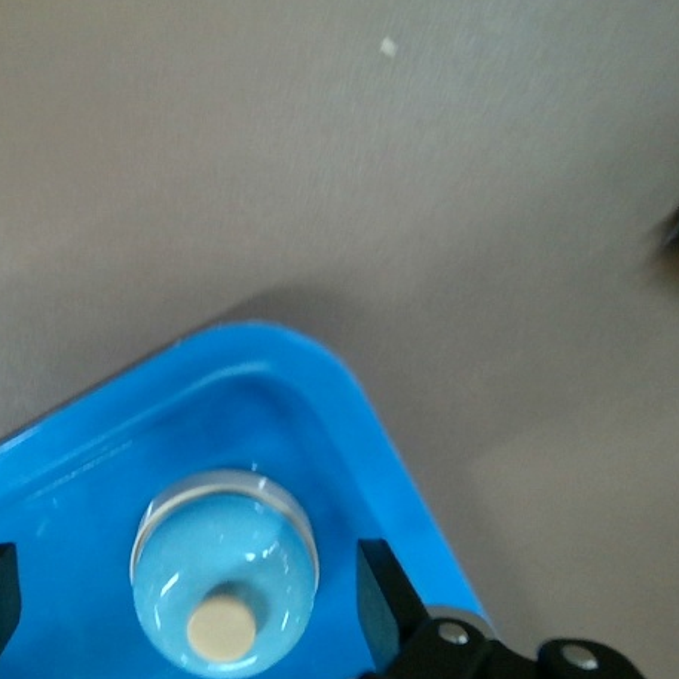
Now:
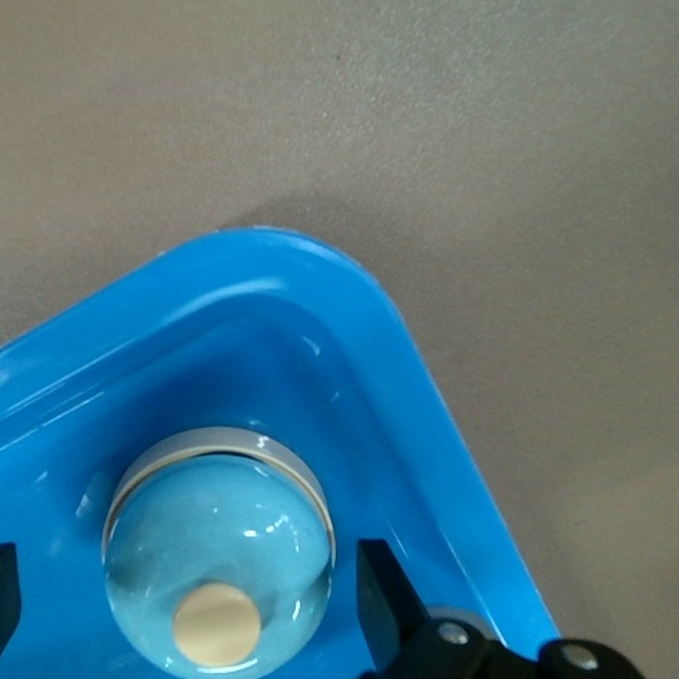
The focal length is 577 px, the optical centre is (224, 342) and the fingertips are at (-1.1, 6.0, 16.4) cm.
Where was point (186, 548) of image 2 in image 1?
[199, 568]
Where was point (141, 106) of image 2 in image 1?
[163, 220]
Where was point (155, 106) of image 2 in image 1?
[174, 220]
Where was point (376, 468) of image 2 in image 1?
[349, 500]
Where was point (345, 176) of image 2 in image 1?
[320, 270]
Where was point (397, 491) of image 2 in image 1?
[361, 514]
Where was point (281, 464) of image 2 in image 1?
[272, 499]
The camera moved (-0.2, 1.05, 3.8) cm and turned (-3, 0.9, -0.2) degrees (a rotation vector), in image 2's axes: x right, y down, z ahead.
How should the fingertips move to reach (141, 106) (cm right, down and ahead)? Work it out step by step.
Match in image 1: (163, 220)
Lens distortion: small
Without the rotation = (163, 220) rotated by (3, -0.9, 0.2) degrees = (153, 188)
Parallax in y = 188 − 106 = 82 px
Pixels from centre = 188 − 342 = -154 px
Depth = (focal length × move down − pixels from centre × move ahead) ÷ parallax = (577 × 1.05 − (-154) × 3.8) ÷ 82 = (605.85 − (-585.2)) ÷ 82 = 1191.05 ÷ 82 = 14.5 cm
Right of the camera = (x − centre x) × depth ÷ focal length = (141 − 224) × 14.5 ÷ 577 = -2.1 cm
Down from the camera = (y − centre y) × depth ÷ focal length = (106 − 342) × 14.5 ÷ 577 = -5.9 cm
From the fingertips = (right, down, depth) − fingertips = (-2.1, -5.9, 14.5) − (-1.1, 6.0, 16.4) = (-1.0, -11.9, -1.9) cm
Is that point where the fingertips would close? no
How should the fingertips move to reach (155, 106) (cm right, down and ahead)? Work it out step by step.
Match in image 1: (174, 220)
Lens distortion: small
Without the rotation = (174, 220) rotated by (3, -0.9, 0.2) degrees = (165, 188)
Parallax in y = 188 − 106 = 82 px
Pixels from centre = 188 − 342 = -154 px
Depth = (focal length × move down − pixels from centre × move ahead) ÷ parallax = (577 × 1.05 − (-154) × 3.8) ÷ 82 = (605.85 − (-585.2)) ÷ 82 = 1191.05 ÷ 82 = 14.5 cm
Right of the camera = (x − centre x) × depth ÷ focal length = (155 − 224) × 14.5 ÷ 577 = -1.7 cm
Down from the camera = (y − centre y) × depth ÷ focal length = (106 − 342) × 14.5 ÷ 577 = -5.9 cm
From the fingertips = (right, down, depth) − fingertips = (-1.7, -5.9, 14.5) − (-1.1, 6.0, 16.4) = (-0.6, -11.9, -1.9) cm
Is that point where the fingertips would close? no
